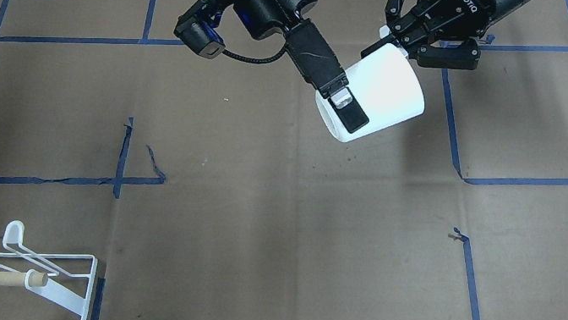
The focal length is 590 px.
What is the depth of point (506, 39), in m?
0.994
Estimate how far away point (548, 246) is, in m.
0.825
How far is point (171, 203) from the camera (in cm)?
82.8
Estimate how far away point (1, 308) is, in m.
0.749
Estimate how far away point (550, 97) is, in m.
0.945
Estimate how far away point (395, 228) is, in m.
0.828
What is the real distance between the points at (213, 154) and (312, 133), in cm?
15.0
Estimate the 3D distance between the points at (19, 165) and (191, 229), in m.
0.268
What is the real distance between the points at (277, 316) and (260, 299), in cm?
3.1
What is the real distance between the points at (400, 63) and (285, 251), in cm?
37.5
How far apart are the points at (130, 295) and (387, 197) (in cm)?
36.7
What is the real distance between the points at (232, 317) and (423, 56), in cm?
43.6
